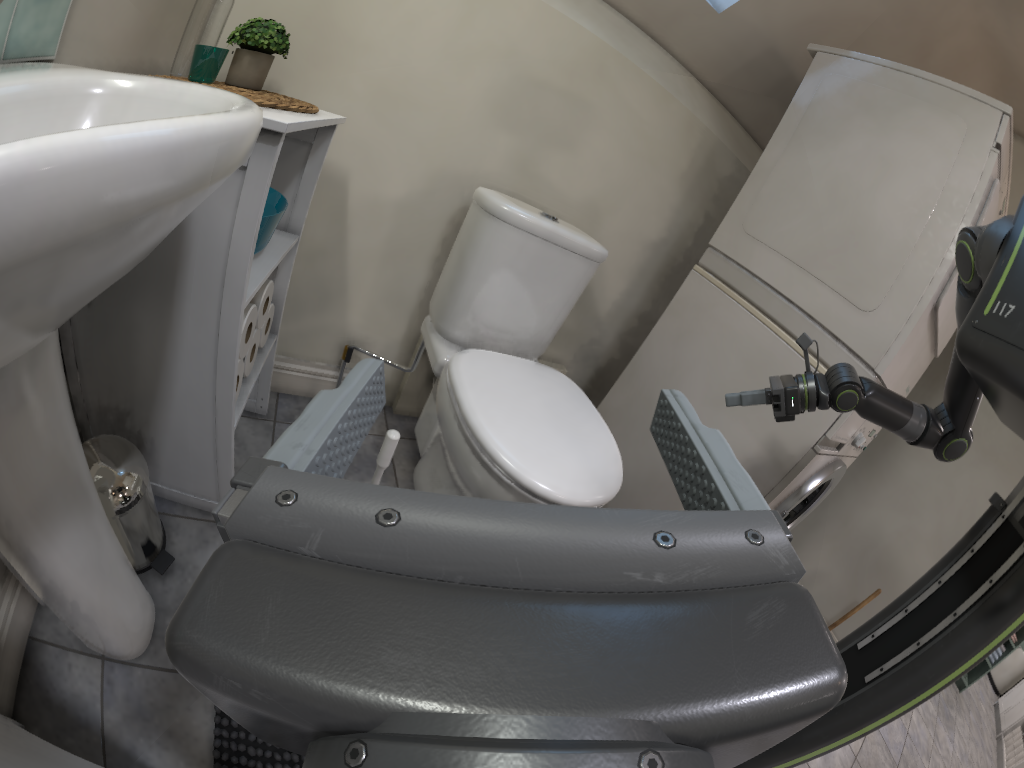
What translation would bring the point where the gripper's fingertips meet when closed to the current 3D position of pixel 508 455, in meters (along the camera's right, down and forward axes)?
(-0.010, 0.115, 0.524)

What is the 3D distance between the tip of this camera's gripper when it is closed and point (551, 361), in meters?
1.294

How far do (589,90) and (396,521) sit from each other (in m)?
1.142

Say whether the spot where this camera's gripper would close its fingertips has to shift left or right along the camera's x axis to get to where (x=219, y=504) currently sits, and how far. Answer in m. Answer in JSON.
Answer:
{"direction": "left", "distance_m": 0.070}

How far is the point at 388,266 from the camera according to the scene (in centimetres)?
102.8

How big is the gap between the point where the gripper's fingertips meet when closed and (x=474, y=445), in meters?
0.571

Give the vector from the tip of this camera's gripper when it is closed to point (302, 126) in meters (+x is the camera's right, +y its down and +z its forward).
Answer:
(-0.281, -0.345, 0.261)

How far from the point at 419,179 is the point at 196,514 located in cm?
94.4

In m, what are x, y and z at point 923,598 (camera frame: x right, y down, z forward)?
(0.532, 0.277, 0.290)

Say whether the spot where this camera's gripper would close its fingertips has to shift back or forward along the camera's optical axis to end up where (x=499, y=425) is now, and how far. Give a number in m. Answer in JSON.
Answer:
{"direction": "forward", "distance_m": 0.574}

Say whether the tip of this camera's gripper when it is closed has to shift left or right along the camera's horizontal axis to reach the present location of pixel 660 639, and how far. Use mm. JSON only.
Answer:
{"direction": "right", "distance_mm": 18}

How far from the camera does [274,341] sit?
2.900 ft

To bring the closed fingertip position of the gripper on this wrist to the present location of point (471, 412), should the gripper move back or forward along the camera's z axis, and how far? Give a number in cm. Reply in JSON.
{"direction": "forward", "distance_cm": 57.5}

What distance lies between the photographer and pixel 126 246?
0.441ft

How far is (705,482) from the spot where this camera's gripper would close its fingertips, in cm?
7.9

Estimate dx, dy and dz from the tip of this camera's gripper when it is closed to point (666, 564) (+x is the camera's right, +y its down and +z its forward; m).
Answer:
(0.023, 0.027, -0.100)

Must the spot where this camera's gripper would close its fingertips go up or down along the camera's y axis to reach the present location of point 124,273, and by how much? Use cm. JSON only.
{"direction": "up", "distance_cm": 7.4}

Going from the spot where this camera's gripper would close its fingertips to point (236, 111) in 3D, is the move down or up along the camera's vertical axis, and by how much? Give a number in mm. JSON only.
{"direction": "up", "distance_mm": 178}

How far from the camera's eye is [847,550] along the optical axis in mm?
1213

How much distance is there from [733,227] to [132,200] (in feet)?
4.021
